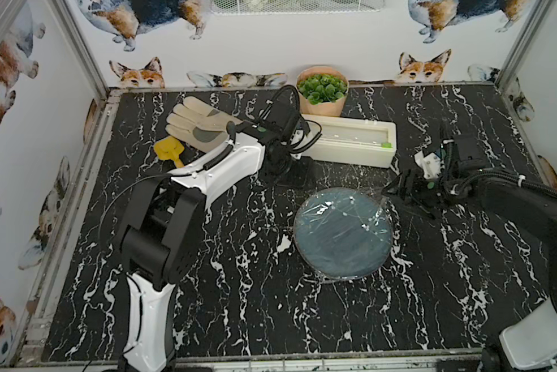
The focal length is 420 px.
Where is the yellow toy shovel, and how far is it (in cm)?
(168, 148), 108.9 cm
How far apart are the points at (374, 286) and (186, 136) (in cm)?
60.0
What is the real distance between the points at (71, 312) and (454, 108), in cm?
105.8
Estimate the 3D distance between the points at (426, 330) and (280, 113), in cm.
50.6
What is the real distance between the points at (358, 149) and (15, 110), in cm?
73.9
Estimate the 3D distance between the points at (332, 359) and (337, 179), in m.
0.392
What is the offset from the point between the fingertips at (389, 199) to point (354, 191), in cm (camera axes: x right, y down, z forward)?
-7.1, -0.9, 4.5
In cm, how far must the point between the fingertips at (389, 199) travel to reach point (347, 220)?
10.7
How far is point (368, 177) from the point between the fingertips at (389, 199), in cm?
11.8
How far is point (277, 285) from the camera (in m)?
0.876
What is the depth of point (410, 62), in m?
1.233
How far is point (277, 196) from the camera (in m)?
1.015
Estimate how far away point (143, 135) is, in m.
1.137
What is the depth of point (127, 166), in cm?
107.2
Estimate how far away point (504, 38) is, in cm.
115.3
